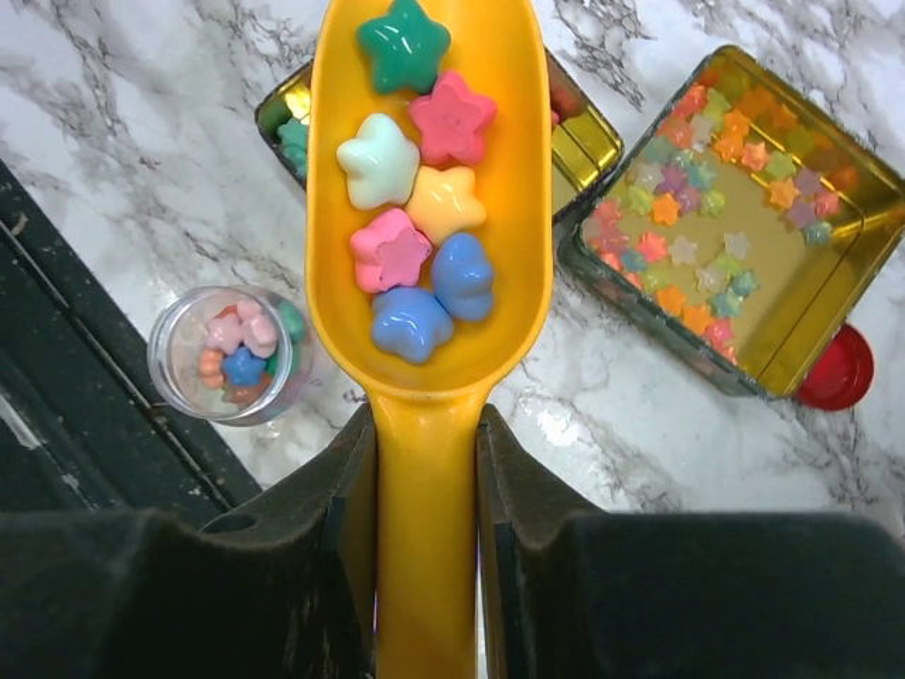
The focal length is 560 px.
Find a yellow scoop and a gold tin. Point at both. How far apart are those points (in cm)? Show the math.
Yellow scoop: at (426, 403), depth ≈ 12.0 cm
Gold tin: at (812, 283), depth ≈ 39.6 cm
Difference in the image plane ≈ 26.9 cm
Depth difference = 39.6 - 12.0 = 27.6 cm
Distance = √(difference in the image plane² + depth difference²) = √(26.9² + 27.6²) = 38.5 cm
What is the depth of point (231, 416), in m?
0.257
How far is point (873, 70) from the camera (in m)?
0.416
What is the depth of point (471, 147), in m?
0.141
